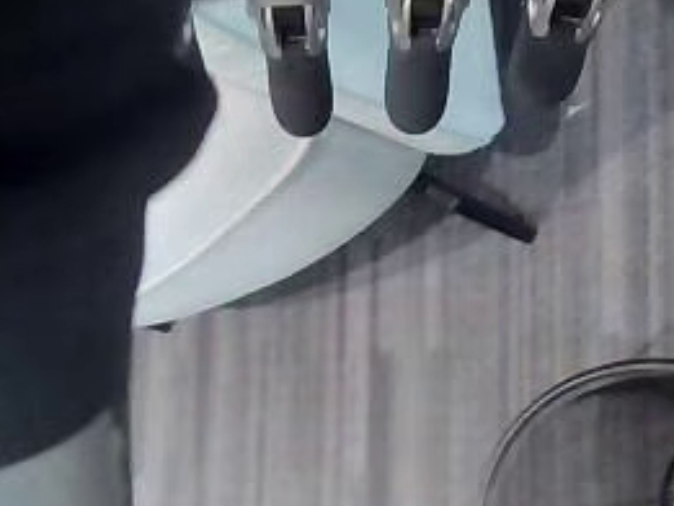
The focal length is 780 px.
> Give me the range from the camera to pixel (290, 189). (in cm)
58.9
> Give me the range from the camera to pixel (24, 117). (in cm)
4.9
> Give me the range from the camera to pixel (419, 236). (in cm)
93.8
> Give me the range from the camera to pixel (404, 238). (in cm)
95.7
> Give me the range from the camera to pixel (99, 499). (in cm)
7.2
